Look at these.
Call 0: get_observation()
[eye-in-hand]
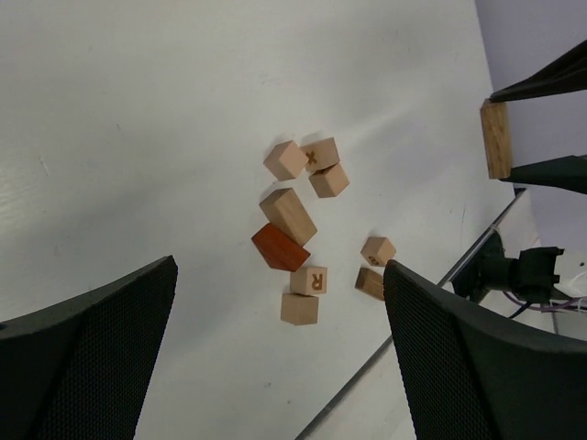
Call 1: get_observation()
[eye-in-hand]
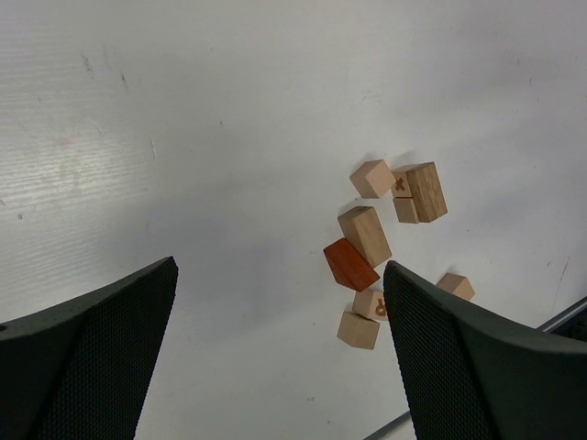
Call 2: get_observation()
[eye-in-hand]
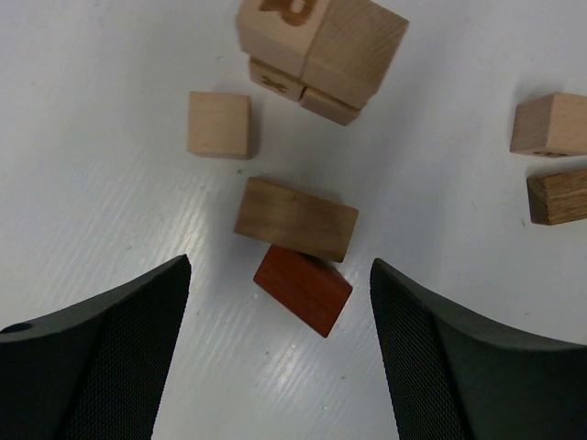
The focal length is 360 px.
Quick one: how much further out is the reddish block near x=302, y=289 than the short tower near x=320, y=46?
About 59 millimetres.
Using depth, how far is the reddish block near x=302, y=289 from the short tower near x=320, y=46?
About 118 millimetres.
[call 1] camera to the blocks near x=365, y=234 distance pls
About 368 millimetres.
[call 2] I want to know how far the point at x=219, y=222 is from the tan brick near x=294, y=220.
About 51 millimetres.
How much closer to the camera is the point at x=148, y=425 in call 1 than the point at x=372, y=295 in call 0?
167 millimetres.
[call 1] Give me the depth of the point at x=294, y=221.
About 366 millimetres.
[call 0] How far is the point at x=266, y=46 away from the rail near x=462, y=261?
About 502 millimetres.
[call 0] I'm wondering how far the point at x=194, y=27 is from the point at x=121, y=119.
About 120 millimetres.
